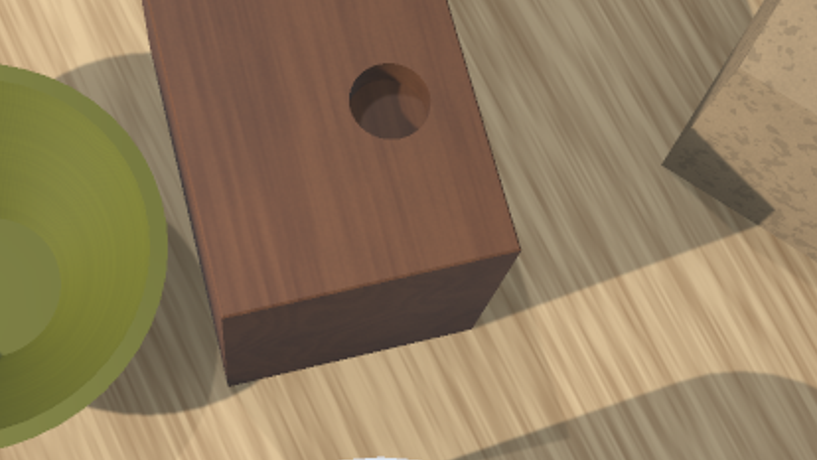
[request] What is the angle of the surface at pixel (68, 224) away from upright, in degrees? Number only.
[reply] 39
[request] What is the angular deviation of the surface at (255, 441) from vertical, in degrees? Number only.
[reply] 90
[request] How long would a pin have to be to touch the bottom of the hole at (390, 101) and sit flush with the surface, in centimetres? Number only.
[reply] 0.9
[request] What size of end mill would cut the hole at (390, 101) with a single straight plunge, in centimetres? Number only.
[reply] 1.8
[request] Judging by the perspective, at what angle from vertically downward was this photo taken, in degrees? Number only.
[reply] 19
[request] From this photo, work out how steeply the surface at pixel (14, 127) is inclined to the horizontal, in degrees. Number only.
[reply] 53
